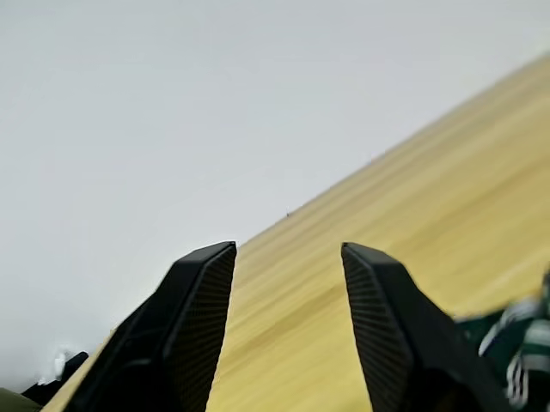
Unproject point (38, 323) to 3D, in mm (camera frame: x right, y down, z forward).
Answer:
(-754, 314, 809)

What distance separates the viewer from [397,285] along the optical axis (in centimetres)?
6.6

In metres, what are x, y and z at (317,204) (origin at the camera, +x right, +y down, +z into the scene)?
(0.099, -0.046, 0.654)

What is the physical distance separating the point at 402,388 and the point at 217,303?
0.052 metres

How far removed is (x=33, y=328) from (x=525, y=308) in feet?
3.832

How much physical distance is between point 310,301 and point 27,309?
95.7 cm

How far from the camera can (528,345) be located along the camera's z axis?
15.4cm

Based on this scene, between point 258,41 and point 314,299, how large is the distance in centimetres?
62.5

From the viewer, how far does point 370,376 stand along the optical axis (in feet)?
0.240

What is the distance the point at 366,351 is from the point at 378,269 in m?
0.026

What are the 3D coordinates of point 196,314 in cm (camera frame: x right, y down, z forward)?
(-2.0, 2.3, 6.4)

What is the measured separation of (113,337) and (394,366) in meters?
0.062

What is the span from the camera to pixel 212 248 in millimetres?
86

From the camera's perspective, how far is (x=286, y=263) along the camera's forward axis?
45.1 centimetres

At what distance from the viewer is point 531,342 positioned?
0.154 metres

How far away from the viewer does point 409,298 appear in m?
0.062

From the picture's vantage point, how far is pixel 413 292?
0.064 m

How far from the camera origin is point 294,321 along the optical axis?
0.301 meters
